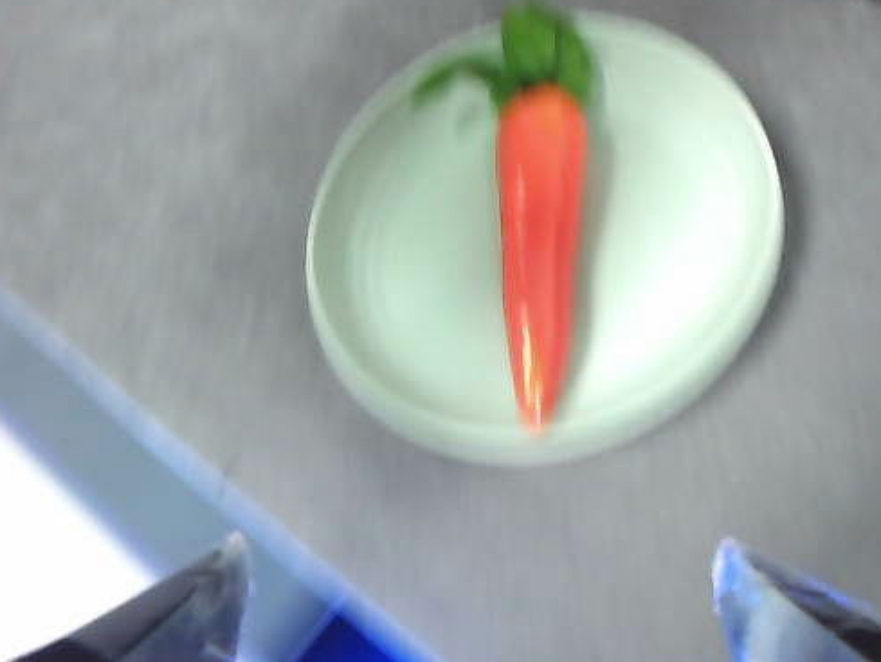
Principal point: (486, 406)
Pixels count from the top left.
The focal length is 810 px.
> Using camera axes x right, y down, z forward, what displacement in cm would take the gripper's fingertips to the carrot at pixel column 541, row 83?
(2.4, -16.5, 21.6)
